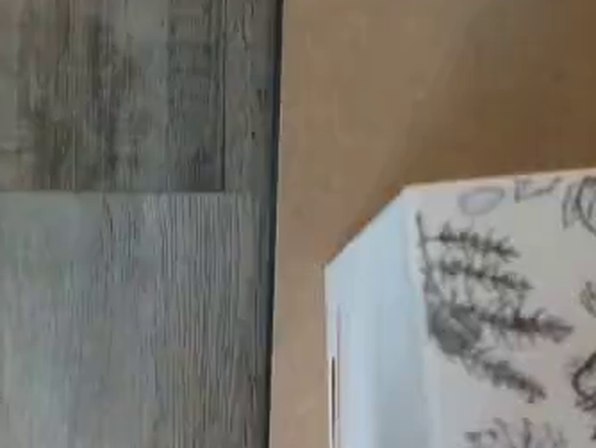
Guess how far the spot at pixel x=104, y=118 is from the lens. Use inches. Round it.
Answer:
Depth: 15 in.
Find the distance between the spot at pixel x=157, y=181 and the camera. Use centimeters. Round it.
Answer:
Close to 38 cm.
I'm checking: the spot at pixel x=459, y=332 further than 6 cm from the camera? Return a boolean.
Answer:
True
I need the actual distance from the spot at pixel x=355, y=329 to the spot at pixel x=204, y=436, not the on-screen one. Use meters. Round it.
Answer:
Estimated: 0.19 m.
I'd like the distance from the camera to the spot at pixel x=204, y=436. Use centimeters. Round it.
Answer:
I'd say 37 cm.
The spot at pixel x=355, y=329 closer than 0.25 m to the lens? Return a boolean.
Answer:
True
